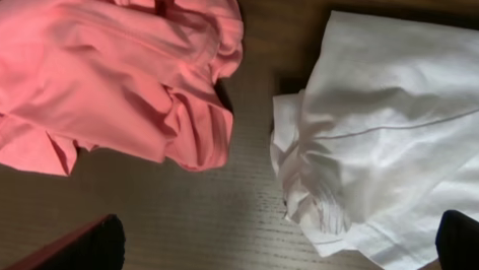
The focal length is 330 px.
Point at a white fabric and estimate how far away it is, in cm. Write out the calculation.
Position in the image: (436, 123)
Edge pixels: (433, 24), (433, 260)
Apparent size = 260 - 24 = 236 px
Real size: about 16.5 cm
Depth = focal length * real size / apparent size = 330 * 16.5 / 236 = 23.1 cm
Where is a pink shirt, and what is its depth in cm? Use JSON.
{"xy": [86, 61], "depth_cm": 20.1}
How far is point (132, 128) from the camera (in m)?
0.221
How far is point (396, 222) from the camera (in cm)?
23.2
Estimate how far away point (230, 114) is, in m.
0.247
